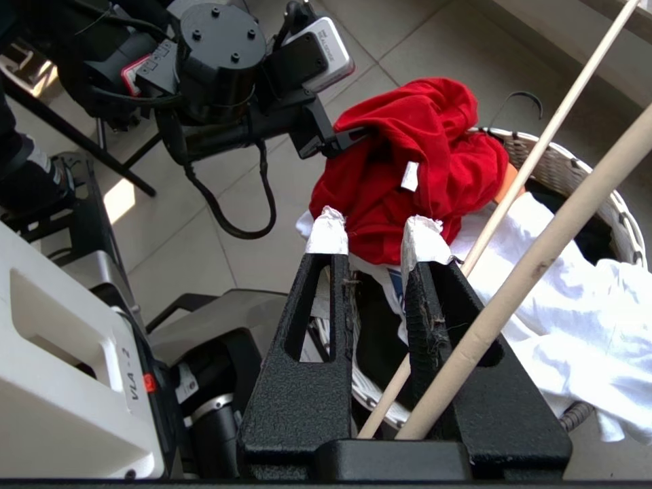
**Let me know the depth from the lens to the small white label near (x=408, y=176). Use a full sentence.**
The z-distance from the camera to the small white label near (x=408, y=176) is 16.3 inches.

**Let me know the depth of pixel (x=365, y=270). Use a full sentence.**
The z-distance from the camera to pixel (x=365, y=270) is 21.6 inches.

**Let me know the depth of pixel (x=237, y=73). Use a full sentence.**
The z-distance from the camera to pixel (x=237, y=73) is 11.7 inches.

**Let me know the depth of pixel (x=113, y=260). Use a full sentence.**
The z-distance from the camera to pixel (x=113, y=260) is 27.0 inches.

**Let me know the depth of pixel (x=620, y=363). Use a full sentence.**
The z-distance from the camera to pixel (x=620, y=363) is 13.9 inches.

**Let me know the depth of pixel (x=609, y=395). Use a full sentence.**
The z-distance from the camera to pixel (x=609, y=395) is 13.7 inches.

